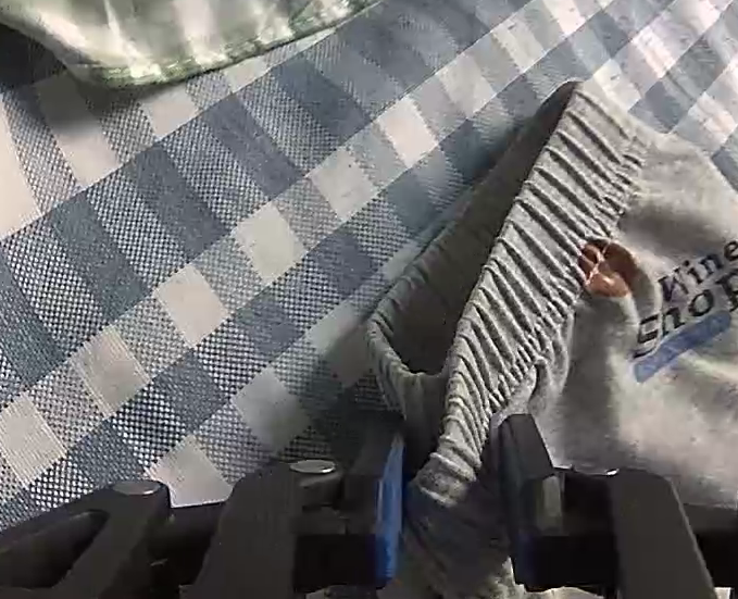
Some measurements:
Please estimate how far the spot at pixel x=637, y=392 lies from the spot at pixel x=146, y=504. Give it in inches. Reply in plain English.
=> Straight-line distance, the spot at pixel x=637, y=392 to the spot at pixel x=146, y=504: 5.0 in.
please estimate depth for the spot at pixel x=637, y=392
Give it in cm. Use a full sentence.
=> The spot at pixel x=637, y=392 is at a depth of 18.4 cm.
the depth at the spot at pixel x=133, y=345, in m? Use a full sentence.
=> From the lens, the spot at pixel x=133, y=345 is about 0.180 m away.
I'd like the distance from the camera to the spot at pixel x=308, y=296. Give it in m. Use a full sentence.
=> The distance from the camera to the spot at pixel x=308, y=296 is 0.195 m.
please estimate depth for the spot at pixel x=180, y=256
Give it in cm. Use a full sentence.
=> Along the camera's viewing axis, the spot at pixel x=180, y=256 is 19.0 cm out.
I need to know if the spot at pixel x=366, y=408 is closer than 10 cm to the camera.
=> no
